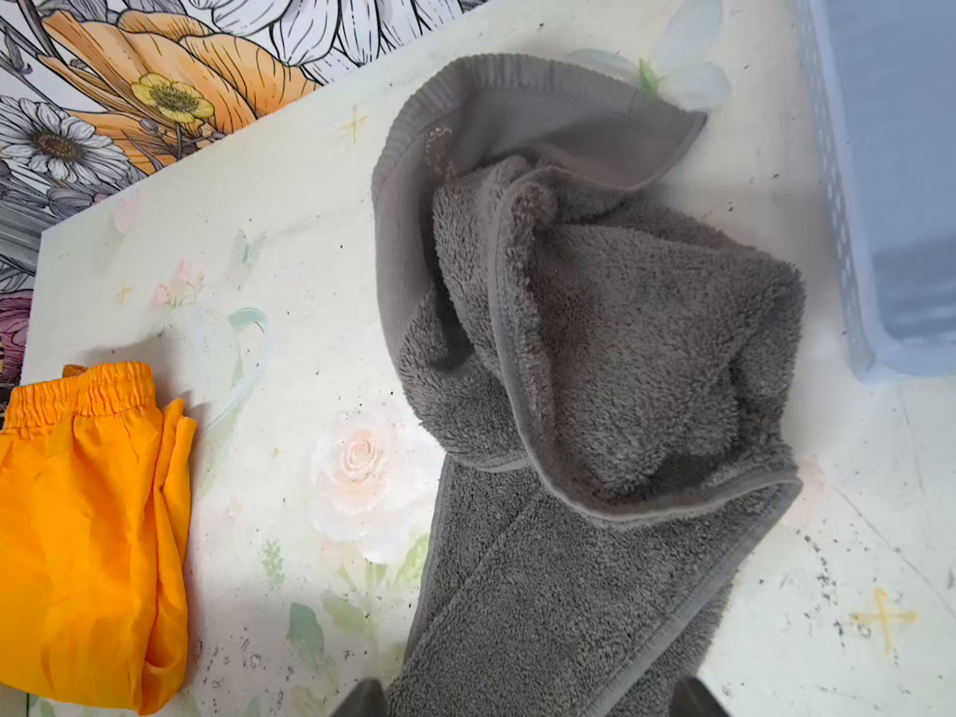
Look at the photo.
On which side of the faded yellow cross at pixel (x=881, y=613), left or right as the camera sees it, should a brace go so it doesn't tip when the gripper pulls it sideways?
=> Left
In a selfie-style mirrored version of this photo, is the faded yellow cross on the left side?
=> Yes
